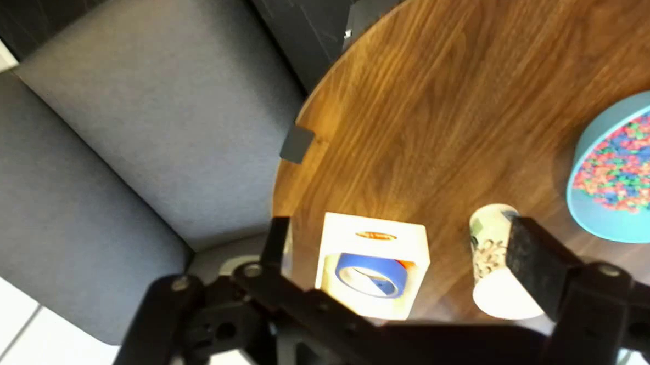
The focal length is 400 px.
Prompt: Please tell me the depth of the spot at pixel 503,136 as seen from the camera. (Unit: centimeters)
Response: The camera is 43.6 cm from the spot at pixel 503,136.

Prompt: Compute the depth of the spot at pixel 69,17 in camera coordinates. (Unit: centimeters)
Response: Roughly 145.6 cm from the viewpoint.

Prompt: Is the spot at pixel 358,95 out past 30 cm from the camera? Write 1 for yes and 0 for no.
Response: 1

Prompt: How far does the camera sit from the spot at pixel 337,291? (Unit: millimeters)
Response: About 584 mm.

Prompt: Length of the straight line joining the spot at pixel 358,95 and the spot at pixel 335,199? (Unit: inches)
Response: It's about 5.8 in.

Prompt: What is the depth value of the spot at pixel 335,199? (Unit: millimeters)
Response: Somewhere near 514 mm.

